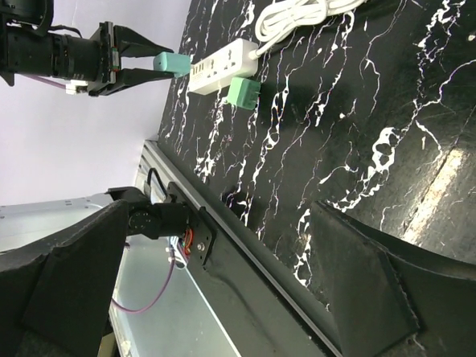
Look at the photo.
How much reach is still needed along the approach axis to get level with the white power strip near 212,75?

~15 inches

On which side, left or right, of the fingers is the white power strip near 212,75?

left

